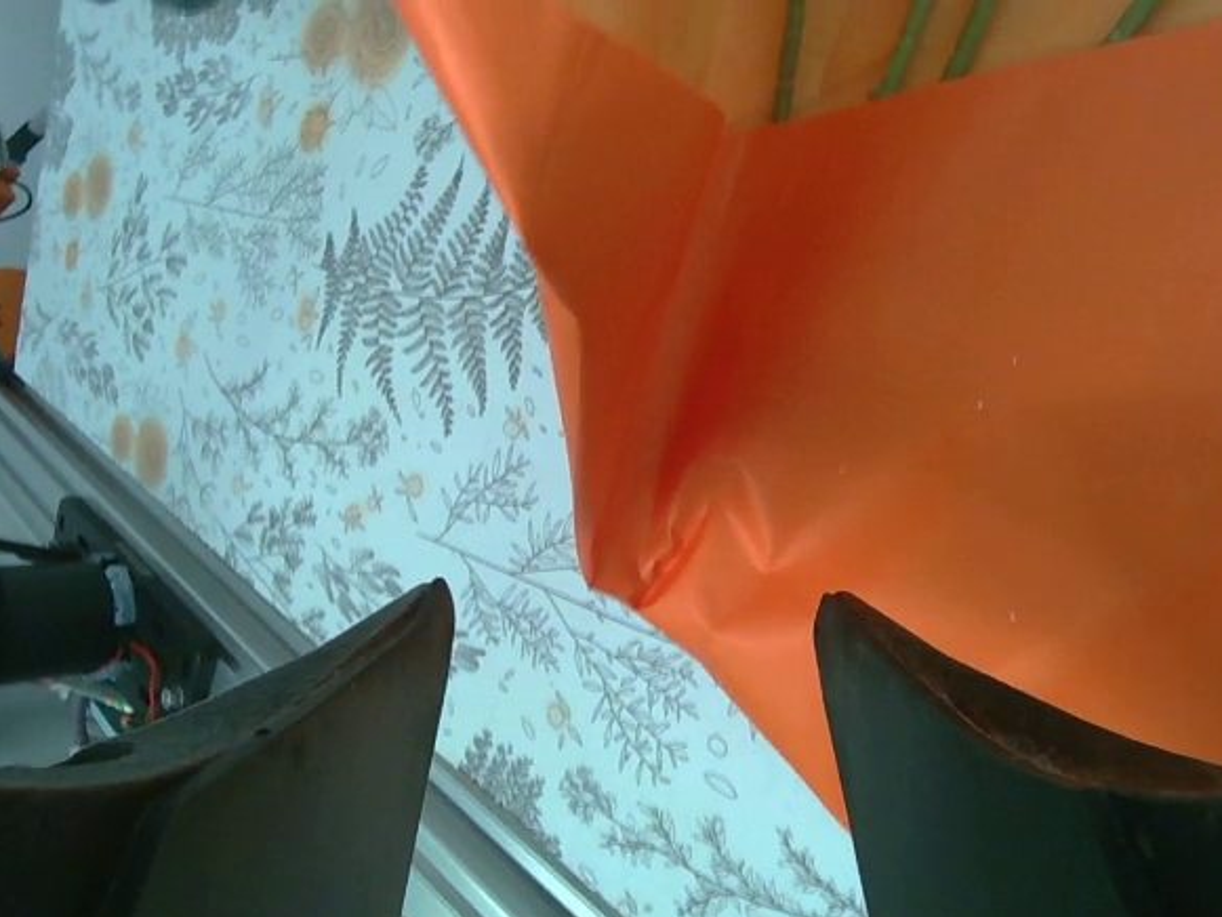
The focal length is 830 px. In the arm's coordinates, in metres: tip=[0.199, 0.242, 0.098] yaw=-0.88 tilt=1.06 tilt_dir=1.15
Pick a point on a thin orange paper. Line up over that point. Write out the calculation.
Thin orange paper: at (1016, 358)
Where the gripper would land: (826, 584)
Error right in the picture: about 0.047 m
Error up in the picture: about 0.052 m
Picture right, in the arm's axes = (cos(yaw), sin(yaw)) = (cos(-0.88), sin(-0.88)) = (0.637, -0.771)
Picture up, in the arm's axes = (-sin(yaw), cos(yaw)) = (0.771, 0.637)
Move = error right * picture right + error up * picture up = 0.047 * (0.637, -0.771) + 0.052 * (0.771, 0.637) = (0.070, -0.003) m
Goal = tip + move = (0.199, 0.242) + (0.070, -0.003) = (0.269, 0.239) m
Distance to move = sqrt(0.070^2 + (-0.003)^2) = 0.070 m
Lined up already (within 0.02 m)? 0.070 >= 0.02, so no
